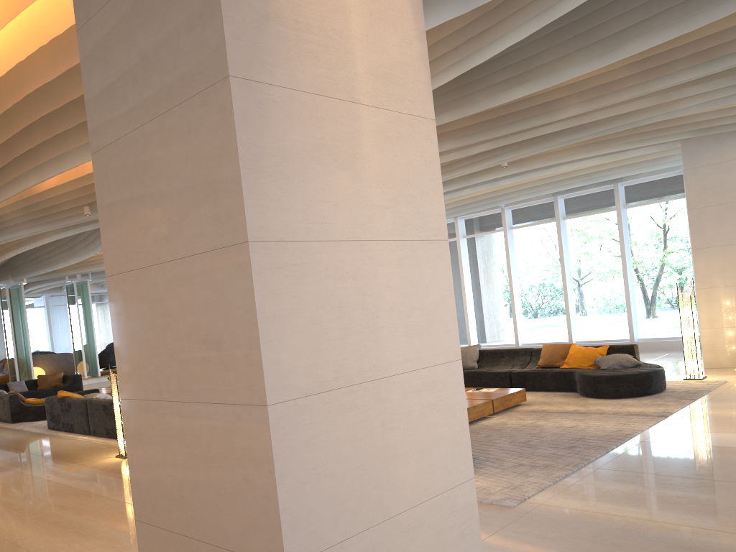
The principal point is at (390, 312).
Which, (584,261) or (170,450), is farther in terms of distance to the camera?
(584,261)

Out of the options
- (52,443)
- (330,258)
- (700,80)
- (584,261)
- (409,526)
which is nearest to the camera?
(330,258)

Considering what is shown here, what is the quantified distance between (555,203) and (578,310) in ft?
8.00

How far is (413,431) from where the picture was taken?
3.01 meters

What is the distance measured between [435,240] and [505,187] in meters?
11.2

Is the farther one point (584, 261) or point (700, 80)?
point (584, 261)

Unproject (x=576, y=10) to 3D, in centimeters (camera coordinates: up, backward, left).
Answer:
(260, -549, -160)

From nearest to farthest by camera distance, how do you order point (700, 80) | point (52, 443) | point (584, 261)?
point (700, 80) → point (52, 443) → point (584, 261)

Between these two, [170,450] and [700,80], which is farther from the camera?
[700,80]

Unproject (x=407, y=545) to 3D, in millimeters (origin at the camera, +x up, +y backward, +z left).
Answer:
(-1069, -2923, -78)

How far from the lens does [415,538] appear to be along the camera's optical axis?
2.97m

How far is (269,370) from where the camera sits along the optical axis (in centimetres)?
243

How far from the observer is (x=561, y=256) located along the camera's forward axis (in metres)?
14.2

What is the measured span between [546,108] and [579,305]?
7.54 meters

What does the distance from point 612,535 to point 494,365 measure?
6.64 meters

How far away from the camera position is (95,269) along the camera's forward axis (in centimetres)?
1899

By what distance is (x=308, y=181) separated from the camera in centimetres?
264

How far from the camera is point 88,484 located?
6.86m

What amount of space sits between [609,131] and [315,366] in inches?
286

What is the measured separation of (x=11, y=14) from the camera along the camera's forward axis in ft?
15.6

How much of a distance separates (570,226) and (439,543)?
12112mm

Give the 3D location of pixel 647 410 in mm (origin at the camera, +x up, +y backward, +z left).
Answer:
(-1127, -7335, -2967)

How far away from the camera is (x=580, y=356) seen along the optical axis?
9344mm
